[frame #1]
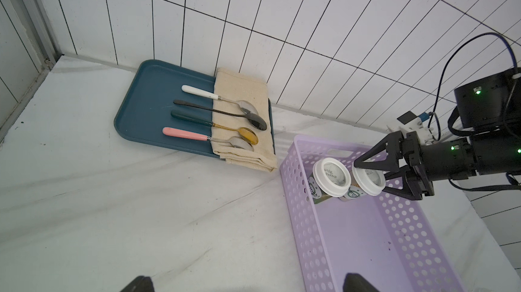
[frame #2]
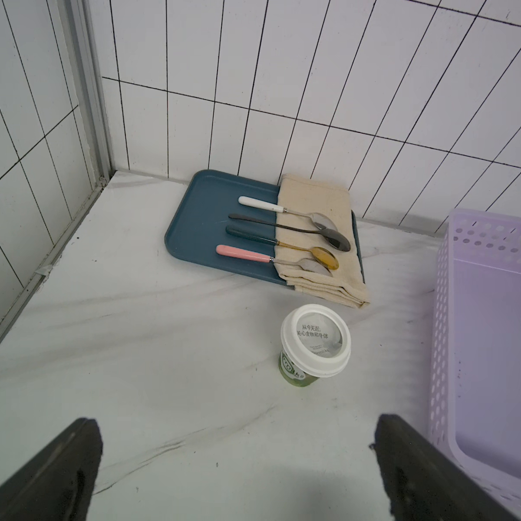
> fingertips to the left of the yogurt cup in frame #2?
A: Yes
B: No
A
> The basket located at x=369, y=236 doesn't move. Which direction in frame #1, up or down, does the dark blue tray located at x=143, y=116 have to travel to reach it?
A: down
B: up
A
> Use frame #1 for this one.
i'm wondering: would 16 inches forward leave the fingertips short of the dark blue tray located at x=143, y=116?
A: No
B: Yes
A
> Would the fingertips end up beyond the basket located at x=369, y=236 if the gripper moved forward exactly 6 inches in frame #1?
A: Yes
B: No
B
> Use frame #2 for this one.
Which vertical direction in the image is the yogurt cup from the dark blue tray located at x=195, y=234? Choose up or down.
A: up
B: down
B
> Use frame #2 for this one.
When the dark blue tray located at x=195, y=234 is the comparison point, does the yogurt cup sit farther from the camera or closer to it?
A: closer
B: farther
A
